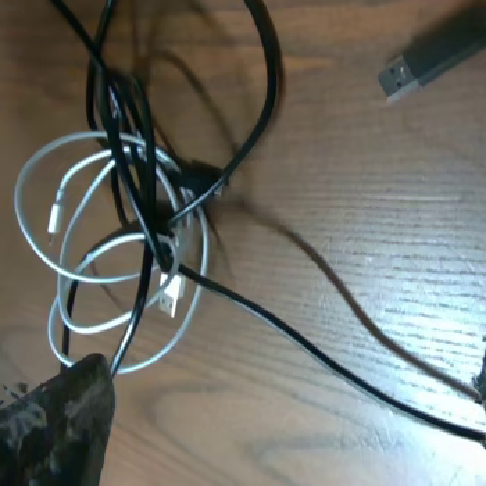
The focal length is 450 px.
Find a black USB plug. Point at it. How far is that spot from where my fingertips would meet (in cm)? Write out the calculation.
Where the fingertips would meet: at (283, 399), depth: about 9.5 cm
Black USB plug: at (463, 35), depth: about 16.0 cm
Ahead = object depth - fingertip depth = 16.0 - 9.5 = 6.5 cm
Right of the fingertips: about 6.4 cm
Down from the fingertips: about -10.6 cm
Straight-line distance = sqrt(ahead^2 + right^2 + down^2) = sqrt(6.5^2 + 6.4^2 + (-10.6)^2) = 14.0 cm
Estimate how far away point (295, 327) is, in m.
0.237
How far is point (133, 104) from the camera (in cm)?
25.1
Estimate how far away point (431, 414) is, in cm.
20.9
